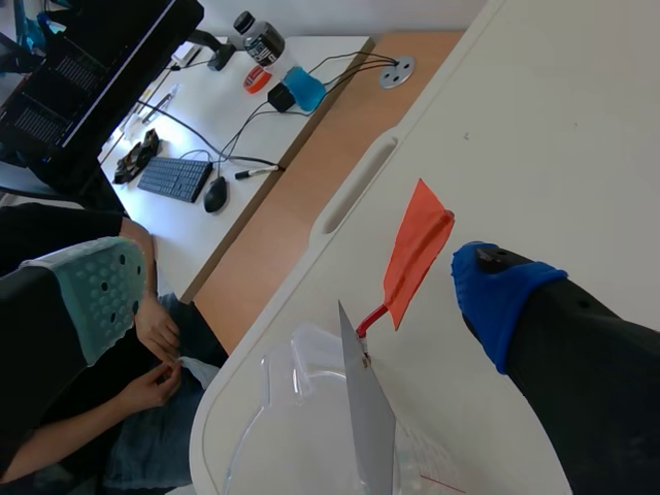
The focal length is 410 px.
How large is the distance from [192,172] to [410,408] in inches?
38.53

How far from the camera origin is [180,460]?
35.09 inches

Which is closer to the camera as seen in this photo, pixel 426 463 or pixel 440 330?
pixel 426 463

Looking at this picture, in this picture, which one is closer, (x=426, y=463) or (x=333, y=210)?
(x=426, y=463)

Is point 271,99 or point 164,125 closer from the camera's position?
point 271,99

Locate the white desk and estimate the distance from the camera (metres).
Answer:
(340,50), 0.922 metres

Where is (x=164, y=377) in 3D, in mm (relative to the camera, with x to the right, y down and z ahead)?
(-399, 309, 933)

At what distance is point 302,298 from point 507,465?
0.185 m

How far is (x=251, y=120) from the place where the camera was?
1.024 meters

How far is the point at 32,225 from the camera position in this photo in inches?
33.62

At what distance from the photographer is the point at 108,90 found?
108.5 cm

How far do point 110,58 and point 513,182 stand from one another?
1160 mm

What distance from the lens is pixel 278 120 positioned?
937 millimetres

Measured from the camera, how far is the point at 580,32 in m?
0.286

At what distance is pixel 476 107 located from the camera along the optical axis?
0.312 metres

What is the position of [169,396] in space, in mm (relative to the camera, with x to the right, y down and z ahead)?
(-377, 343, 907)

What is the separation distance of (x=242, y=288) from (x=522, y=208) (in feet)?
1.942

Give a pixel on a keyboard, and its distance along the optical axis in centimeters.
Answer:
[177, 178], 111.6 centimeters

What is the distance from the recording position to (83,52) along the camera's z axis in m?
1.023
